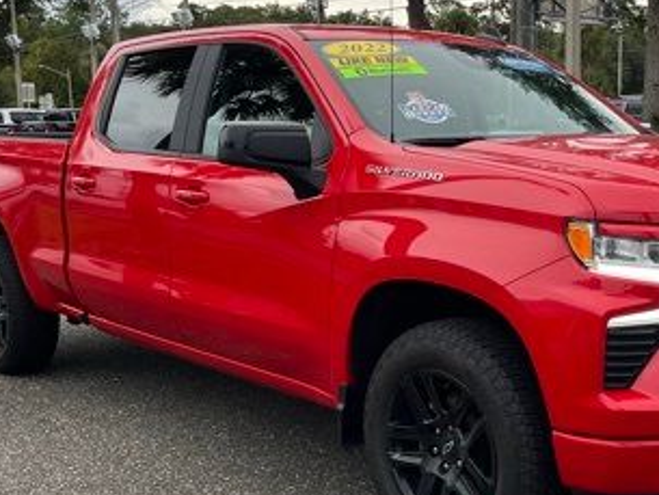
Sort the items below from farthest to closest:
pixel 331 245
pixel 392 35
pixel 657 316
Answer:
pixel 392 35, pixel 331 245, pixel 657 316

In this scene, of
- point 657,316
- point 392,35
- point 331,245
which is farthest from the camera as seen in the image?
point 392,35

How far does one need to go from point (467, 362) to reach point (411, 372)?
27 centimetres

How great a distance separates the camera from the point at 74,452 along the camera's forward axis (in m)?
4.81

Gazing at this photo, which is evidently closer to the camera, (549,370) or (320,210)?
(549,370)

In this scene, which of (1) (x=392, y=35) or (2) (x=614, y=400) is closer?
(2) (x=614, y=400)

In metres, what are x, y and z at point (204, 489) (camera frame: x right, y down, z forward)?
(-0.49, 0.95, 4.29)

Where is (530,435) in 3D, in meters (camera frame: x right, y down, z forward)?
(0.58, 0.54, 3.09)

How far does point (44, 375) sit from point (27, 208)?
40.9 inches

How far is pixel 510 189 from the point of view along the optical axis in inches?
126

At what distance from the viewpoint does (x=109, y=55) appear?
5531 mm

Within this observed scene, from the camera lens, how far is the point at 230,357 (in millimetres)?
4371

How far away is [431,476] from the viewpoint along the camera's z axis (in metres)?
3.47

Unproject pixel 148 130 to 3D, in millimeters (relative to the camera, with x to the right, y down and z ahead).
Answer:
(-795, -511, 4965)

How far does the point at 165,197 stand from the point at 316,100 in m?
0.91

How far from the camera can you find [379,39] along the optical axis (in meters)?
4.41

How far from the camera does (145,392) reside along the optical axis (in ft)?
18.9

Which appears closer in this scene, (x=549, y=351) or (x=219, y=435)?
(x=549, y=351)

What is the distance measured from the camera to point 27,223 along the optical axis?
225 inches

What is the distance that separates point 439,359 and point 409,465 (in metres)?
0.46

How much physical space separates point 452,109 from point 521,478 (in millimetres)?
1579

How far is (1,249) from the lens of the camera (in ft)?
19.7

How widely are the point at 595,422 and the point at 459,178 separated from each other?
878 mm
